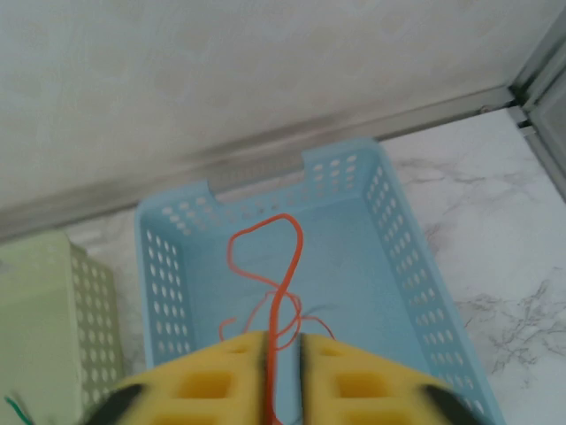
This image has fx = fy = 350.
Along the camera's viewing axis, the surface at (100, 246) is 36.6 centimetres out.
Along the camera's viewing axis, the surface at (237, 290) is 32.9 centimetres out.
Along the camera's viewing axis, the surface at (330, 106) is 36.6 centimetres out.
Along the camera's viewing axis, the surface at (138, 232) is 27.6 centimetres out.
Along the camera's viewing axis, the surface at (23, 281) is 32.5 centimetres out.
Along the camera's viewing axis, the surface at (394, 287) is 31.5 centimetres out.
